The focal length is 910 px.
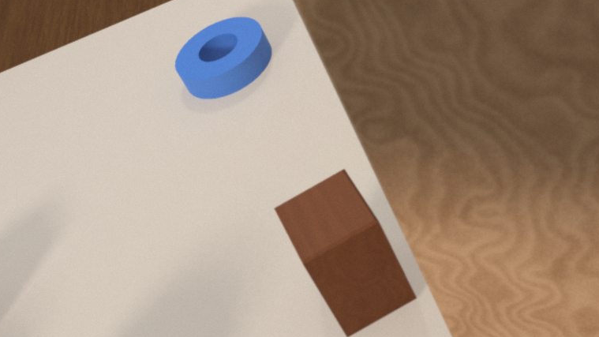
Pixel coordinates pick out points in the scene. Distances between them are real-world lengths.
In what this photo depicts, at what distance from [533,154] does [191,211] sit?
352 millimetres

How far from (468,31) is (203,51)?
1.533 feet

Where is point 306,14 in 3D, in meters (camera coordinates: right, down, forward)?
(0.002, -0.042, 0.251)

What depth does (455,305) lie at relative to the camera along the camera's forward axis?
33.5 centimetres

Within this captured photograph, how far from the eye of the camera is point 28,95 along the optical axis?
2.551 feet

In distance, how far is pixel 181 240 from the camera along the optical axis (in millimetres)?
569

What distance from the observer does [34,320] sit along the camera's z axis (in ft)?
1.868

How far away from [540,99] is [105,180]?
44.9 cm

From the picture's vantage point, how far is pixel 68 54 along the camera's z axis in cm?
80.2

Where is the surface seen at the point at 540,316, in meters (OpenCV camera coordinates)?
(0.086, 0.053, 0.322)

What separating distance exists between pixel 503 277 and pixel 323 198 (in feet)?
0.496

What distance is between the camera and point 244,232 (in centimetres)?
55.2

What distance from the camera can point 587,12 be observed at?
0.722ft

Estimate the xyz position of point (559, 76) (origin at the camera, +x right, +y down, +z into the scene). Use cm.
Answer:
(6.8, -2.4, 23.8)

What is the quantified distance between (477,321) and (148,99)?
41.8 cm

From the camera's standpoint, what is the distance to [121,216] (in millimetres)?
609

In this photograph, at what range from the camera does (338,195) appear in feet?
1.466
